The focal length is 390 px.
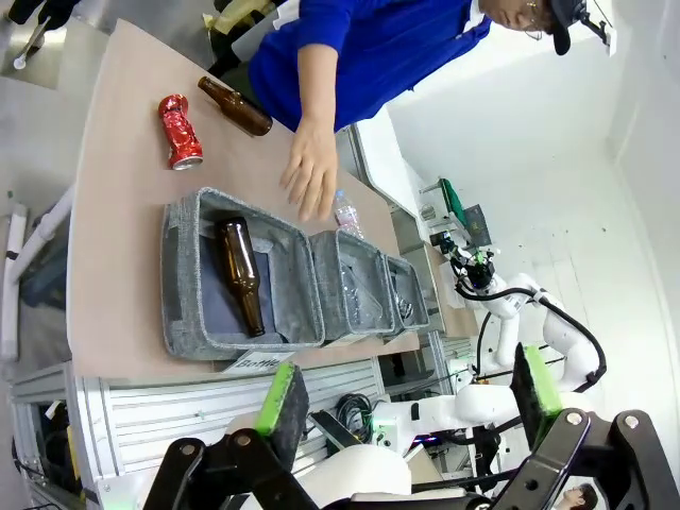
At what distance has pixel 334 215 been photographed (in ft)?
3.43

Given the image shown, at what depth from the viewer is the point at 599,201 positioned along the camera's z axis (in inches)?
125.90

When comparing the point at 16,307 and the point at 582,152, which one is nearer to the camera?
the point at 16,307

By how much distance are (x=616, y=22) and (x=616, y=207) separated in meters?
2.05

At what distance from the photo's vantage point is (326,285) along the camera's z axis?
2.457 feet

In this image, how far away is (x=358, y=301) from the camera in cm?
99.0

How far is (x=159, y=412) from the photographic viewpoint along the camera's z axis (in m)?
0.56

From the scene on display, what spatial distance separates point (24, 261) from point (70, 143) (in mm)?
626

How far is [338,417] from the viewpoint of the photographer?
1.00 metres

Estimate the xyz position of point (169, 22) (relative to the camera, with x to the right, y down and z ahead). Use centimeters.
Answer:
(-87.7, -122.4, 158.2)

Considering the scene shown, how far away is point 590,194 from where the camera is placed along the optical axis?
3.25 m

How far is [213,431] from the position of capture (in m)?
0.64

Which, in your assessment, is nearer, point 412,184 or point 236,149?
point 236,149

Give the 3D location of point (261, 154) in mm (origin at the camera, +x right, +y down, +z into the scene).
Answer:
(-171, -232, 810)

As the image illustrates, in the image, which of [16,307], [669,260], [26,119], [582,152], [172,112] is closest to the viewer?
[172,112]

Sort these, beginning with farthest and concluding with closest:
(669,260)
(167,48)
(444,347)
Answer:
(669,260), (444,347), (167,48)

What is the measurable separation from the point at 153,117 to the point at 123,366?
390 mm

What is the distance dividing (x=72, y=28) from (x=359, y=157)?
1.51 m

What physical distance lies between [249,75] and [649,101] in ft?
8.99

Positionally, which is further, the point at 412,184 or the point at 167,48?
the point at 412,184

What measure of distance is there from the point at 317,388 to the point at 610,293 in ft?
11.21

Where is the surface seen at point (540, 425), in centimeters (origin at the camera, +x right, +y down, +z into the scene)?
(6.1, 5.0, 9.8)

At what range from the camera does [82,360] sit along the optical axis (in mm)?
354
